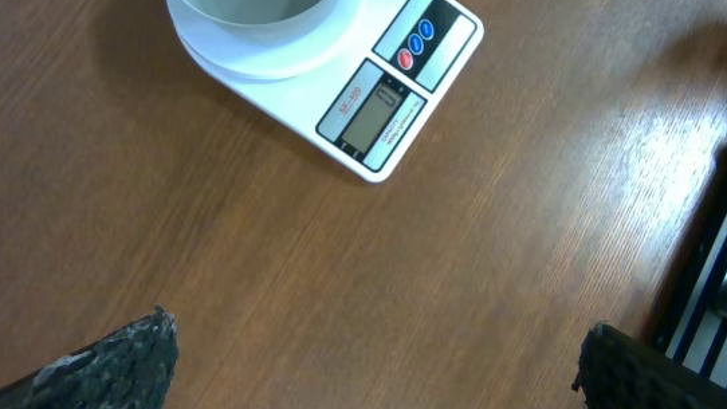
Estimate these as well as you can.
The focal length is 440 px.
### Looking at this photo, what's the depth of point (26, 67)?
34.4 cm.

### I want to know how far point (576, 183) is from the camera.
32.4 cm.

### What's the as-the-crow-flies distance from point (576, 183) to point (26, 67)?
43.3 cm.

### Please tell me the depth of point (564, 350) as seen from the camera.
30.8 cm.

### Does point (317, 62) lie beyond 70 cm of the camera? Write 1 for yes and 0 for no.
0

### Work out how far point (604, 106) is from the camera's viewpoint.
33.1 cm.

### For this image, determine the depth of point (482, 382).
30.7 cm.

